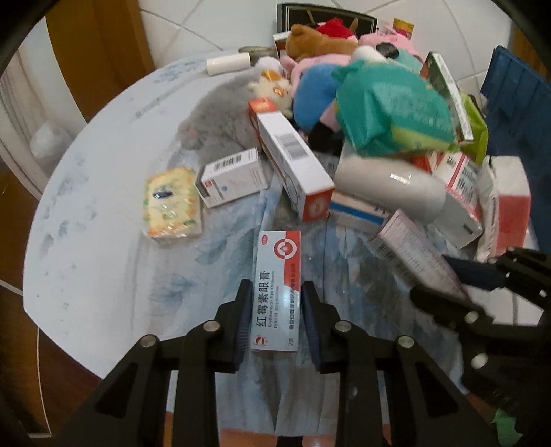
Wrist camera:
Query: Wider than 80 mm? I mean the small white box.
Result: no
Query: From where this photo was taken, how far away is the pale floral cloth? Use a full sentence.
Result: Measured from the camera, the pale floral cloth is 194 mm away.
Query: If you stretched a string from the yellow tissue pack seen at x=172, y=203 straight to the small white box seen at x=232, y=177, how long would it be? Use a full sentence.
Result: The actual distance between the yellow tissue pack and the small white box is close to 66 mm.
